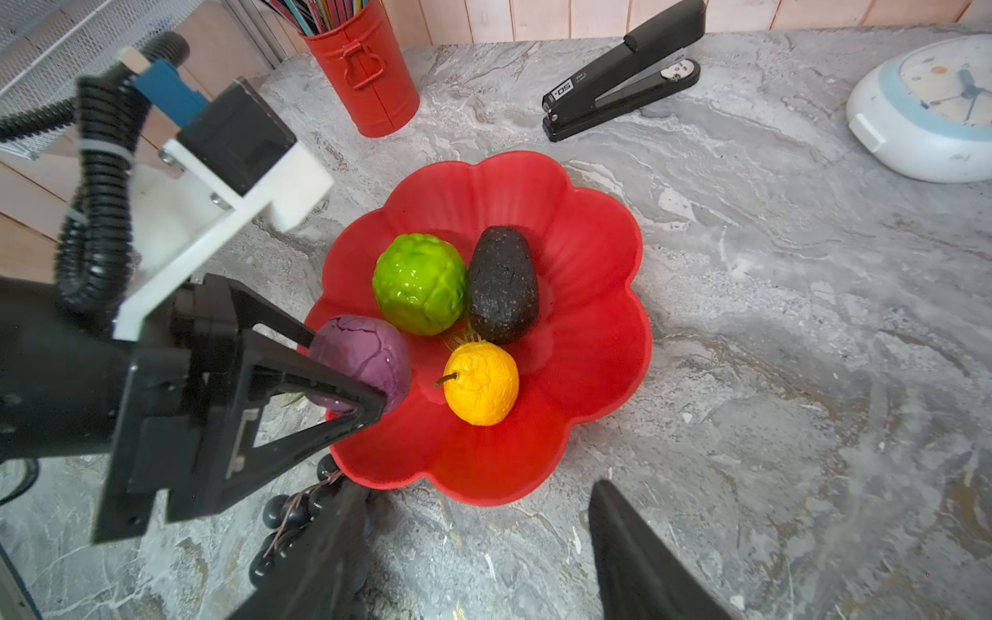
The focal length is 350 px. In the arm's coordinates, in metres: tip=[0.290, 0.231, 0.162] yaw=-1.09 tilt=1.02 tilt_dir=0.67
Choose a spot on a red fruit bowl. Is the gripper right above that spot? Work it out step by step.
Red fruit bowl: at (584, 356)
Going straight down, the gripper lands at: (540, 510)
Error right in the picture ≈ 0.041 m
Error up in the picture ≈ 0.083 m
Picture right, in the arm's axes = (cos(yaw), sin(yaw)) = (cos(-1.09), sin(-1.09)) = (0.462, -0.887)
Picture up, in the arm's axes = (-sin(yaw), cos(yaw)) = (0.887, 0.462)
Move = error right * picture right + error up * picture up = 0.041 * (0.462, -0.887) + 0.083 * (0.887, 0.462) = (0.093, 0.002) m
New position = tip + move = (0.290, 0.231) + (0.093, 0.002) = (0.383, 0.233) m
Distance to move = sqrt(0.093^2 + 0.002^2) = 0.093 m
Lined up (within 0.02 m)? 0.093 >= 0.02, so no
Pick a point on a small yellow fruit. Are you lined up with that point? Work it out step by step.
Small yellow fruit: at (480, 380)
Going straight down, the gripper lands at: (540, 510)
Error right in the picture ≈ -0.022 m
Error up in the picture ≈ 0.064 m
Picture right, in the arm's axes = (cos(yaw), sin(yaw)) = (cos(-1.09), sin(-1.09)) = (0.462, -0.887)
Picture up, in the arm's axes = (-sin(yaw), cos(yaw)) = (0.887, 0.462)
Move = error right * picture right + error up * picture up = -0.022 * (0.462, -0.887) + 0.064 * (0.887, 0.462) = (0.047, 0.049) m
New position = tip + move = (0.290, 0.231) + (0.047, 0.049) = (0.337, 0.280) m
Distance to move = sqrt(0.047^2 + 0.049^2) = 0.068 m
Lined up (within 0.02 m)? 0.068 >= 0.02, so no
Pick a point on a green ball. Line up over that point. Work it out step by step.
Green ball: at (421, 274)
Going straight down, the gripper lands at: (540, 510)
Error right in the picture ≈ -0.059 m
Error up in the picture ≈ 0.134 m
Picture right, in the arm's axes = (cos(yaw), sin(yaw)) = (cos(-1.09), sin(-1.09)) = (0.462, -0.887)
Picture up, in the arm's axes = (-sin(yaw), cos(yaw)) = (0.887, 0.462)
Move = error right * picture right + error up * picture up = -0.059 * (0.462, -0.887) + 0.134 * (0.887, 0.462) = (0.092, 0.114) m
New position = tip + move = (0.290, 0.231) + (0.092, 0.114) = (0.382, 0.345) m
Distance to move = sqrt(0.092^2 + 0.114^2) = 0.146 m
Lined up before moving (within 0.02 m)? 0.146 >= 0.02, so no
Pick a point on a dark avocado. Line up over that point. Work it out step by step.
Dark avocado: at (504, 306)
Going straight down, the gripper lands at: (540, 510)
Error right in the picture ≈ -0.005 m
Error up in the picture ≈ 0.109 m
Picture right, in the arm's axes = (cos(yaw), sin(yaw)) = (cos(-1.09), sin(-1.09)) = (0.462, -0.887)
Picture up, in the arm's axes = (-sin(yaw), cos(yaw)) = (0.887, 0.462)
Move = error right * picture right + error up * picture up = -0.005 * (0.462, -0.887) + 0.109 * (0.887, 0.462) = (0.094, 0.055) m
New position = tip + move = (0.290, 0.231) + (0.094, 0.055) = (0.384, 0.286) m
Distance to move = sqrt(0.094^2 + 0.055^2) = 0.109 m
Lined up before moving (within 0.02 m)? 0.109 >= 0.02, so no
